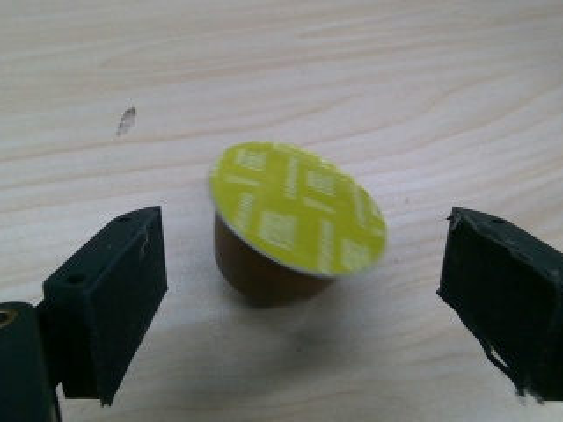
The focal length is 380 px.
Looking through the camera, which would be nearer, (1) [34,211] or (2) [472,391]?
(2) [472,391]

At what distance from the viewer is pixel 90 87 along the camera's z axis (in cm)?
17.3

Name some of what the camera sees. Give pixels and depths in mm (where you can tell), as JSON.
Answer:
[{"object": "table", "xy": [428, 80], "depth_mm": 191}, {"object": "yellow-lidded capsule", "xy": [296, 224]}]

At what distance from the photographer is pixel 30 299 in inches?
4.81

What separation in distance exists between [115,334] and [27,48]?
17.9 cm

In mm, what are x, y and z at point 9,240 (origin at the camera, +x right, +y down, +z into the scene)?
(-97, 10, 133)

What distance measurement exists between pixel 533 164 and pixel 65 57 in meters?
0.222

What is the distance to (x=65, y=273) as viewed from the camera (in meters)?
0.066

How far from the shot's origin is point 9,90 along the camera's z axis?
0.554ft

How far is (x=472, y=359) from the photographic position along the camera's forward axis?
4.85 inches

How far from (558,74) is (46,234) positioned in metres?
0.251

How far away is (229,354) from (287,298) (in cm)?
2.5

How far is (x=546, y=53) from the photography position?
8.23 inches

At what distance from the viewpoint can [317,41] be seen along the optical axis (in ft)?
0.659

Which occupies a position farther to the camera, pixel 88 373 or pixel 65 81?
pixel 65 81

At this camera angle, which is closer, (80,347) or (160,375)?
(80,347)

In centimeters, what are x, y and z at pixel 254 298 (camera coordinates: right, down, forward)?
(-0.9, 2.8, 12.5)

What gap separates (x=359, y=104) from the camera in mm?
179
